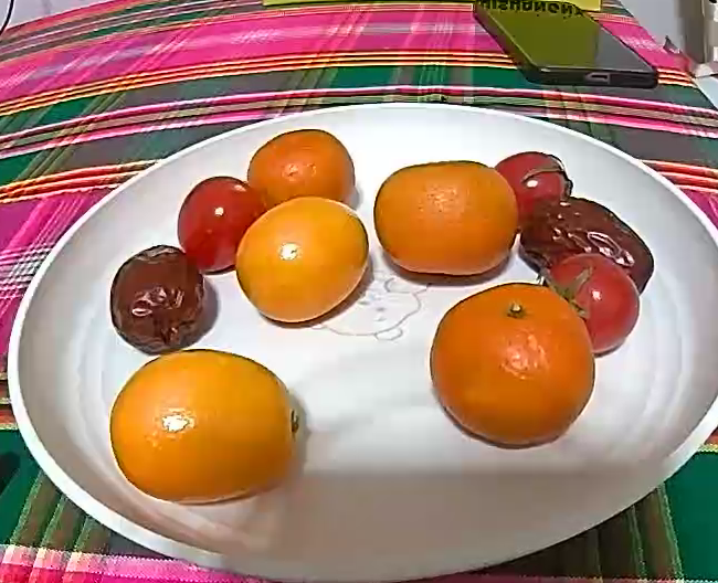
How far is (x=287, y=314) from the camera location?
0.177m

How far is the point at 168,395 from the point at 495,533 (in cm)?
7.1

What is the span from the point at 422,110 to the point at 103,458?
0.547ft

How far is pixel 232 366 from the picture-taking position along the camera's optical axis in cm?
13.7

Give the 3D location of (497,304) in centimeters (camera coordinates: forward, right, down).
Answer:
(14.0, 2.9, 0.2)

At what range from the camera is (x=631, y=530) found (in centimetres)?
13.1

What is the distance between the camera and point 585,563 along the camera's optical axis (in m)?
0.125

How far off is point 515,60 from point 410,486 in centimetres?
29.7

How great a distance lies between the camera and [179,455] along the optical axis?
0.126 m

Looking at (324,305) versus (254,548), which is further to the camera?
(324,305)

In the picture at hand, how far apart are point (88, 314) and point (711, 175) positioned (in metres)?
0.243

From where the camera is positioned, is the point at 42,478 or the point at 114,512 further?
the point at 42,478

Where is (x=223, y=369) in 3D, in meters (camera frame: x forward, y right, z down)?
(0.136, -0.027, 0.015)

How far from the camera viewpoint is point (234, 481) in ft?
0.426

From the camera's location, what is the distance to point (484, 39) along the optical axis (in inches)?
16.18

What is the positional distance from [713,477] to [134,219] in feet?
0.620

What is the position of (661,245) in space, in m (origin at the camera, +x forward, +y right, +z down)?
(0.188, 0.088, -0.017)

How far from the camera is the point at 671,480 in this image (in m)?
0.140

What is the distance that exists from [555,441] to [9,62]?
0.604m

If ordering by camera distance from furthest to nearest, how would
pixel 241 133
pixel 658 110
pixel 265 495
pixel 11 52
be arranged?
pixel 11 52
pixel 658 110
pixel 241 133
pixel 265 495

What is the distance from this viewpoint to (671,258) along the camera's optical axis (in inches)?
7.24

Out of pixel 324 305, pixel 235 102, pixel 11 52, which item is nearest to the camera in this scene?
pixel 324 305

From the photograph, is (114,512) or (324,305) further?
(324,305)
